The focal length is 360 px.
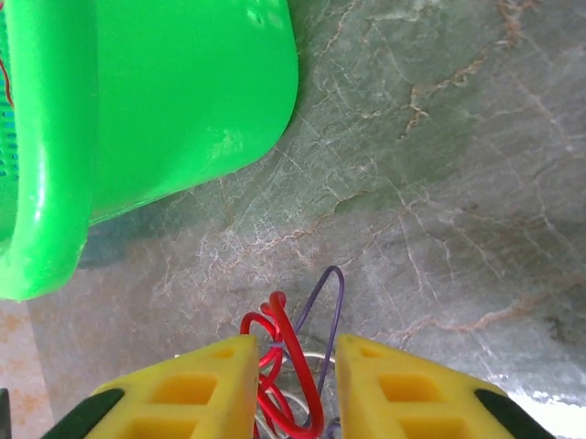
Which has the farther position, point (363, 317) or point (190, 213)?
point (190, 213)

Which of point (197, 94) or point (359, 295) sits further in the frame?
point (359, 295)

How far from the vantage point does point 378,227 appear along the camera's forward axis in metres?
0.13

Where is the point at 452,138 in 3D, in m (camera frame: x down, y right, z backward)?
(-0.023, 0.046, -0.105)

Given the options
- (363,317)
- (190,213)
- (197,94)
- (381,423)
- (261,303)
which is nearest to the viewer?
(381,423)

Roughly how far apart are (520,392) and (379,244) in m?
0.06

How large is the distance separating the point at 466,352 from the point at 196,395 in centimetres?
8.4

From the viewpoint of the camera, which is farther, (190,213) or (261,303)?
(190,213)

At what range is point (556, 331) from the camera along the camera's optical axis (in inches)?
3.73

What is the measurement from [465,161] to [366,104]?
3.9 cm

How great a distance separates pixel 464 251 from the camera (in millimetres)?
108

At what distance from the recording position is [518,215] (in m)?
0.10

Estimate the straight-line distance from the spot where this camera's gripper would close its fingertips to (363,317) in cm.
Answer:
5.0

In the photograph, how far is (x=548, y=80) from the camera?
88mm

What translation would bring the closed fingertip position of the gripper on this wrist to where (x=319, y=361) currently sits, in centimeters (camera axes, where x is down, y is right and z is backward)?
(2.8, 0.9, -6.2)

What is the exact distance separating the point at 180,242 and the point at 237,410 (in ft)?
0.54

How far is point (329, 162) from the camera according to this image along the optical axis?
0.448ft

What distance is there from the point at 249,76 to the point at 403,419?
0.316 ft

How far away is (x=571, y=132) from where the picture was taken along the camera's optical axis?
86 mm

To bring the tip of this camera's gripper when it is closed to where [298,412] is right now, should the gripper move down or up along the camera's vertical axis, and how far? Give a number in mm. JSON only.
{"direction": "down", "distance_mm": 58}

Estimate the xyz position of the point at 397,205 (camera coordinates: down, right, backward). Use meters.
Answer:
(-0.004, 0.034, -0.120)

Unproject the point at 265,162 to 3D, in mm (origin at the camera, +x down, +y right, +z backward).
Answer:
(-24, -14, -160)

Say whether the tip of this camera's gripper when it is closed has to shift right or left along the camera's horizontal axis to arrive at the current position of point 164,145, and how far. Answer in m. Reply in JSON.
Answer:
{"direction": "left", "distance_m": 0.033}

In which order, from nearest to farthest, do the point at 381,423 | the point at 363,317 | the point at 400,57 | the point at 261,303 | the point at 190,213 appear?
1. the point at 381,423
2. the point at 400,57
3. the point at 363,317
4. the point at 261,303
5. the point at 190,213

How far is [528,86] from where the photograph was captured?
9.1cm

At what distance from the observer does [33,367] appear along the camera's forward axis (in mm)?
619

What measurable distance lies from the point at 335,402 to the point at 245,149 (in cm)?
11.3
